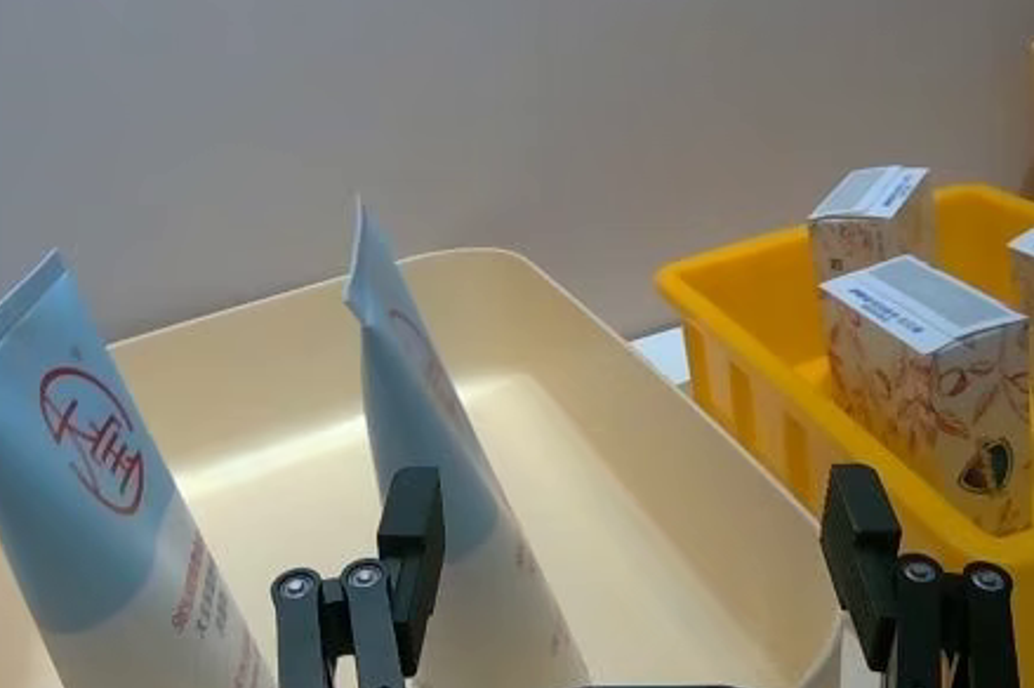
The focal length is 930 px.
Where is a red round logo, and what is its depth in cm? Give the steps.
Pixel: (83, 413)
Opposite edges: (55, 368), (138, 505)
Size in the image = √((138 − 55)² + (505 − 368)²) = 160 px
Real size ≈ 3.7 cm
Depth = focal length × real size ÷ size in the image = 930 × 3.7 ÷ 160 = 21.5 cm
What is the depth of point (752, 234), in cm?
54.3
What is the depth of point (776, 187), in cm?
53.7
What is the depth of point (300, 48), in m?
0.43
